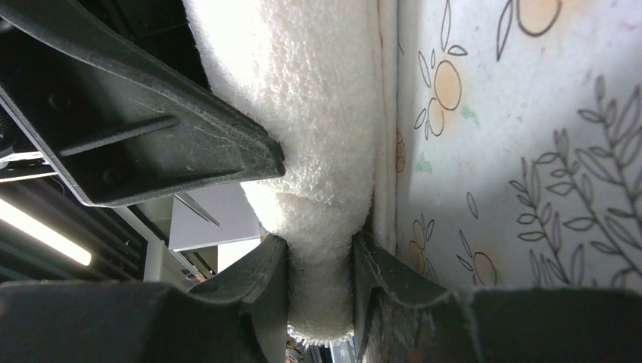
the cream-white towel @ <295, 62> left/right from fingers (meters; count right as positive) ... -0.007
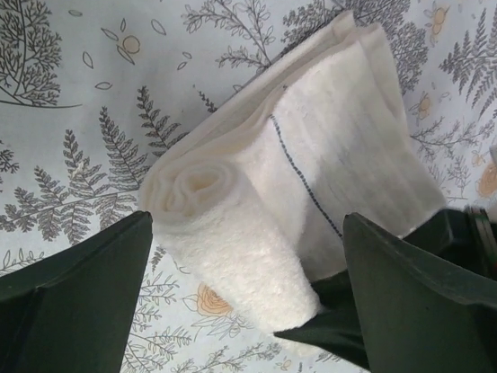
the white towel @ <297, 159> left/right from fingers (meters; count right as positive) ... +0.028
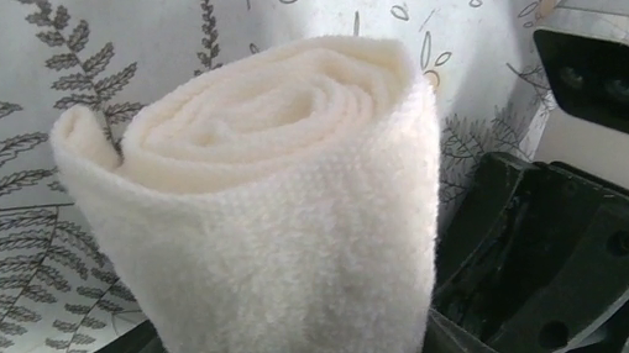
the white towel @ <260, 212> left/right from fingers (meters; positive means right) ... -0.005
